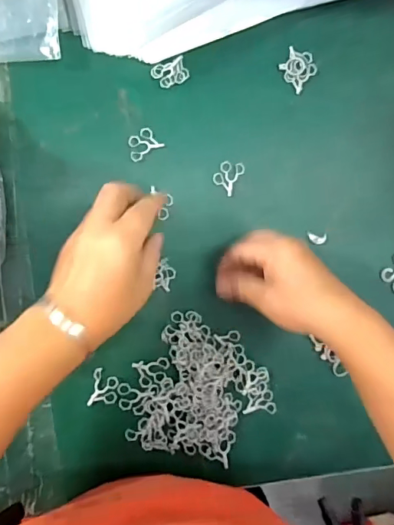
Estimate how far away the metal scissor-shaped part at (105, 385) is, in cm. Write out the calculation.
Edge pixels: (101, 367), (101, 403)
Actual size ≈ 3.4 cm
Size in pixels = 403 - 367 = 36 px
Focal length ≈ 440 px
Depth = focal length · actual size / size in pixels = 440 · 3.4 / 36 = 41.6 cm
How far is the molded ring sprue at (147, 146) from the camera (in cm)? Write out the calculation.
Edge pixels: (132, 161), (163, 143)
Actual size ≈ 3.6 cm
Size in pixels = √((163 - 132)² + (161 - 143)²) = 36 px
Depth = focal length · actual size / size in pixels = 440 · 3.6 / 36 = 44.0 cm
